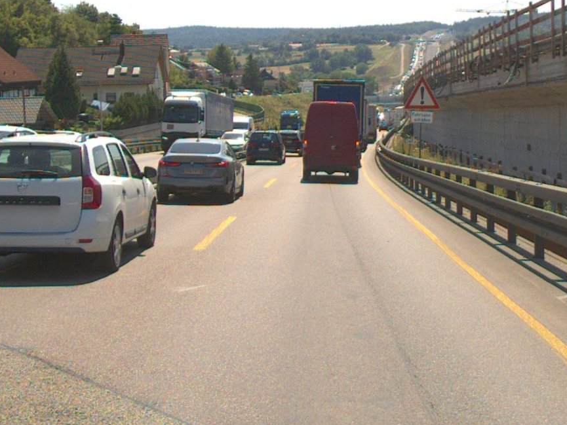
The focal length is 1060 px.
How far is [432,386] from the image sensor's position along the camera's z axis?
6.63 metres

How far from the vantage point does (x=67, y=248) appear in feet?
35.8

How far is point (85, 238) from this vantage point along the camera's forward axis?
432 inches

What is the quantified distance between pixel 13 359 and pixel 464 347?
3.20 meters

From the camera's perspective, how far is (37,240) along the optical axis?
35.5 feet

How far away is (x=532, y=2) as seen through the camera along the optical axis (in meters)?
30.3

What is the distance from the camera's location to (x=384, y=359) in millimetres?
7384

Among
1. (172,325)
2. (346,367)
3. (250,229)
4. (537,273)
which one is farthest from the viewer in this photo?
(250,229)

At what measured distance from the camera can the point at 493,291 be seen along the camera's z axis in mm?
10765

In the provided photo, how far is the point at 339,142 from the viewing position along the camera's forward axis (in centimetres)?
3562

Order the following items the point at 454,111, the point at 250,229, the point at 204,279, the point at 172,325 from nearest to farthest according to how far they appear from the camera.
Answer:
the point at 172,325
the point at 204,279
the point at 250,229
the point at 454,111

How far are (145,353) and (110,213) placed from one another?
4254mm

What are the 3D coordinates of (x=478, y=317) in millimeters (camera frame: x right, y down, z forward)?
(1694, 866, 9197)

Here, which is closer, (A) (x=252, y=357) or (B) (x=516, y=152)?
(A) (x=252, y=357)

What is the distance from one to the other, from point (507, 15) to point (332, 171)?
805 centimetres

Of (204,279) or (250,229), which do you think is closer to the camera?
(204,279)

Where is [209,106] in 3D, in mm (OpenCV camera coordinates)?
(-5018, -6841, 71560)

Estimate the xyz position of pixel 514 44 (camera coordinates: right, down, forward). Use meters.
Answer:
(7.35, -5.10, 33.15)

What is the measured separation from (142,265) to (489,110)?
35.3 m

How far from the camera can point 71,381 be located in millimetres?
6750

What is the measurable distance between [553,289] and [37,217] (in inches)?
212

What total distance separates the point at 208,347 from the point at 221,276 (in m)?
3.97

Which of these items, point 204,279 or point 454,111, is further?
point 454,111
